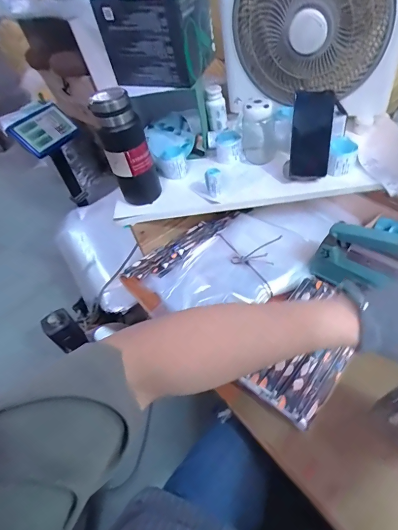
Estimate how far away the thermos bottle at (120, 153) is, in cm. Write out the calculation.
Opposite edges: (103, 89), (149, 203)
Physical size across the line of sight ≈ 24.3 cm
Apparent size = sqrt((149 - 103)^2 + (203 - 89)^2) = 123 px
Focal length ≈ 330 px
Depth = focal length * physical size / apparent size = 330 * 24.3 / 123 = 65.2 cm
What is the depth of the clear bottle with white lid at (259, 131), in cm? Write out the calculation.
Opposite edges: (254, 98), (262, 165)
Physical size across the line of sight ≈ 15.0 cm
Apparent size = sqrt((262 - 254)^2 + (165 - 98)^2) = 67 px
Depth = focal length * physical size / apparent size = 330 * 15.0 / 67 = 73.9 cm
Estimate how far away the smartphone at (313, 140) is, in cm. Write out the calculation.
Opposite edges: (316, 92), (308, 179)
Physical size across the line of sight ≈ 17.8 cm
Apparent size = sqrt((316 - 308)^2 + (179 - 92)^2) = 87 px
Depth = focal length * physical size / apparent size = 330 * 17.8 / 87 = 67.5 cm
